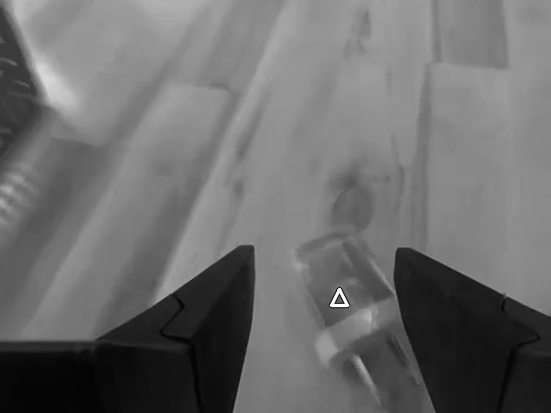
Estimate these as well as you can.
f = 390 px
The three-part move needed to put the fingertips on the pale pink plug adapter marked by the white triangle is 5mm right, 8mm down and 2mm back.
